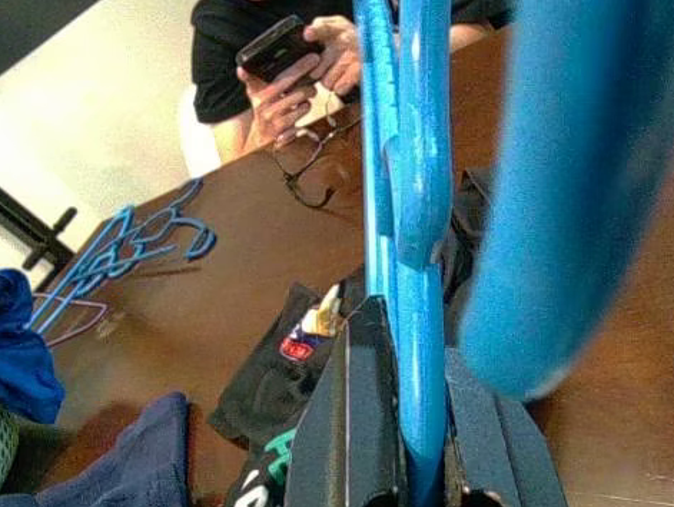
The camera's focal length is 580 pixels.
1. How far apart are the surface at (554,499) and the blue bar at pixel (424,184) in real space, point to point? (in inches)
The surface at (554,499) and the blue bar at pixel (424,184) are 1.6 inches apart.
2. The surface at (162,222) is how far from the surface at (285,265)? (in inches)
The surface at (162,222) lies at a distance from the surface at (285,265) of about 14.8 inches.
3. Can you tell how far the surface at (554,499) is from the camera? (in inches)
Relative to the camera, the surface at (554,499) sits at a depth of 2.7 inches.
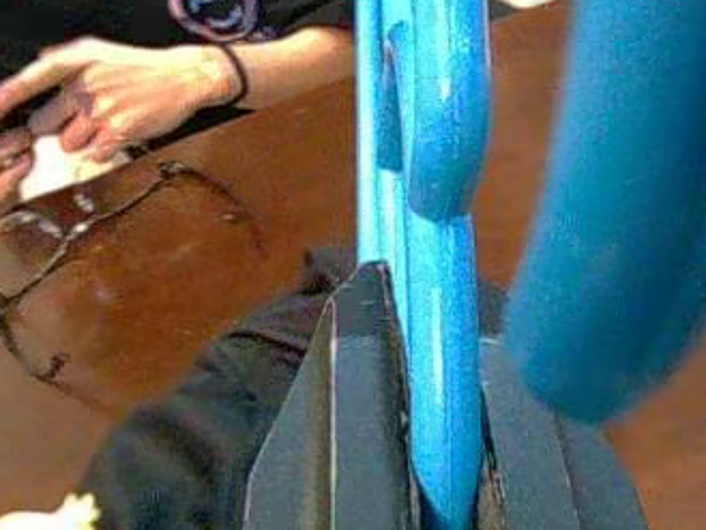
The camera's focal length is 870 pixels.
4. How far apart are the surface at (316,455) and the surface at (438,357) in real space, point to point? (in inches)
The surface at (316,455) and the surface at (438,357) are 0.5 inches apart.
5. The surface at (239,153) is how far from the surface at (48,127)? (in inches)
The surface at (239,153) lies at a distance from the surface at (48,127) of about 5.8 inches.
6. Can you tell how far the surface at (666,451) is from the camera? (in inches)
Relative to the camera, the surface at (666,451) sits at a depth of 9.4 inches.
